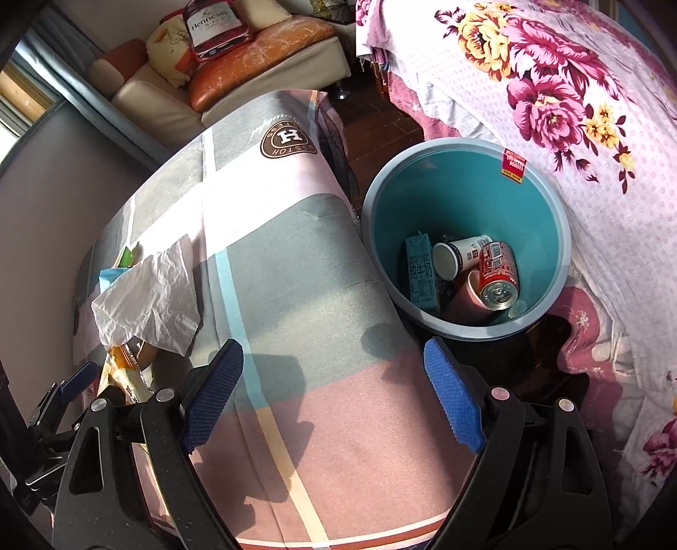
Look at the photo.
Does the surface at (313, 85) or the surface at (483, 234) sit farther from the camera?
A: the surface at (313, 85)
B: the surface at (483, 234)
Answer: A
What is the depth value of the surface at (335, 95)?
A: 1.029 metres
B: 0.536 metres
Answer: A
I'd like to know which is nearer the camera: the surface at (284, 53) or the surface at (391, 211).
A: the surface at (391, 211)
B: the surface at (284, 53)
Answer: A
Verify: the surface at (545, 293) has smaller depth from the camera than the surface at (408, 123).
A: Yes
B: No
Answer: A
